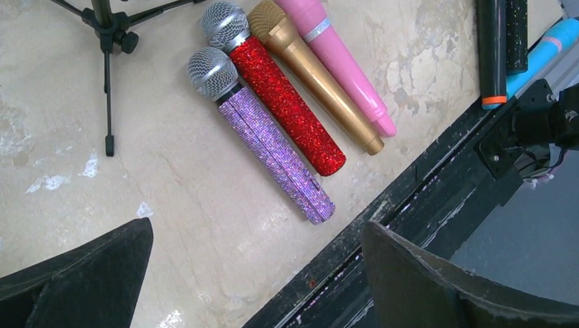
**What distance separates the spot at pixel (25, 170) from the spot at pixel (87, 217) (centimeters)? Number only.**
7.3

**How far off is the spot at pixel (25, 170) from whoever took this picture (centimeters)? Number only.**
33.5

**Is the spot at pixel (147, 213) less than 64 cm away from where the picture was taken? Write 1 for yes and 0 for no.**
1

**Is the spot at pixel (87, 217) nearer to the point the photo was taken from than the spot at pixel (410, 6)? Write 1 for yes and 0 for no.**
1

